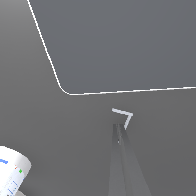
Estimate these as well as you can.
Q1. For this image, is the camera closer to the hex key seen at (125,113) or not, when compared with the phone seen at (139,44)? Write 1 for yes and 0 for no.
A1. 0

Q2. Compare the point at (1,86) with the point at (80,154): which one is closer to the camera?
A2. point at (1,86)

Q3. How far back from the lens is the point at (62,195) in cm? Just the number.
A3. 24.9

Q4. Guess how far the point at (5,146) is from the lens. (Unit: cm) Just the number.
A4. 18.3

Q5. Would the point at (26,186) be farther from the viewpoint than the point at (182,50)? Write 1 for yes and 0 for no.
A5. 1

